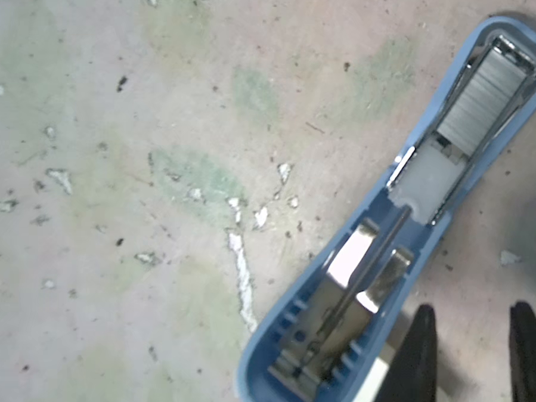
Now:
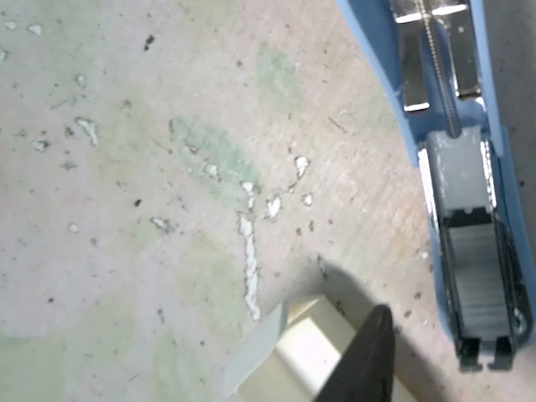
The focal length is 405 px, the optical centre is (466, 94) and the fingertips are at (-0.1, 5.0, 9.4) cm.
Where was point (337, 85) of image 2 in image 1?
[311, 92]
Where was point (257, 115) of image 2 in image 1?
[237, 132]
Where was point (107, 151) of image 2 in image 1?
[82, 197]
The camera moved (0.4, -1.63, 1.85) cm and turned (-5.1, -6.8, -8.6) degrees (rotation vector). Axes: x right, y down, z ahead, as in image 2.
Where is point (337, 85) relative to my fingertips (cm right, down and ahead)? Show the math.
In image 1: (311, 92)
Lens distortion: small
Corrected for the turn = (311, 92) rotated by (5.1, 6.8, 8.6) degrees = (368, 38)
Shift in y = 38 - 85 = -47 px
Pixels from centre = 38 - 94 = -56 px
Depth = (focal length · move down - pixels from centre · move ahead) / shift = (405 · (-1.63) - (-56) · 1.85) / (-47) = (-660.15 - (-103.6)) / (-47) = -556.55 / (-47) = 11.8 cm
Right of the camera = (x - centre x) · depth / focal length = (337 - 466) · 11.8 / 405 = -3.8 cm
Down from the camera = (y - centre y) · depth / focal length = (85 - 94) · 11.8 / 405 = -0.3 cm
From the fingertips = (right, down, depth) - fingertips = (-3.8, -0.3, 11.8) - (-0.1, 5.0, 9.4) = (-3.7, -5.3, 2.4) cm
Between the fingers? no
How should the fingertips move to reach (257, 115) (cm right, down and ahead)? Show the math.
In image 1: (237, 132)
Lens distortion: small
Corrected for the turn = (237, 132) rotated by (5.1, 6.8, 8.6) degrees = (296, 66)
Shift in y = 66 - 115 = -49 px
Pixels from centre = 66 - 94 = -28 px
Depth = (focal length · move down - pixels from centre · move ahead) / shift = (405 · (-1.63) - (-28) · 1.85) / (-49) = (-660.15 - (-51.8)) / (-49) = -608.35 / (-49) = 12.4 cm
Right of the camera = (x - centre x) · depth / focal length = (257 - 466) · 12.4 / 405 = -6.4 cm
Down from the camera = (y - centre y) · depth / focal length = (115 - 94) · 12.4 / 405 = 0.6 cm
From the fingertips = (right, down, depth) - fingertips = (-6.4, 0.6, 12.4) - (-0.1, 5.0, 9.4) = (-6.3, -4.4, 3.0) cm
Between the fingers? no
